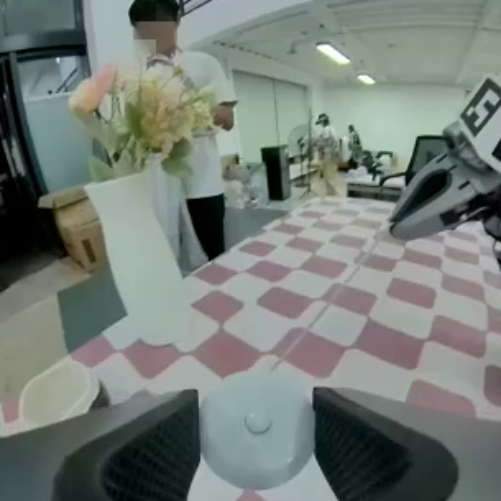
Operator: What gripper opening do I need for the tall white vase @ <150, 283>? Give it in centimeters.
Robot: My estimate is 7.7 cm.
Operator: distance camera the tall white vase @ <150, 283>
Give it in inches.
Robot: The camera is 11.9 in from the tall white vase @ <150, 283>.
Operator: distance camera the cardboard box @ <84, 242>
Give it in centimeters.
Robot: 208.1 cm, roughly.
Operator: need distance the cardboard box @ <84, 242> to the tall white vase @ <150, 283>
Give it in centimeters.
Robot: About 233.2 cm, straight-line.
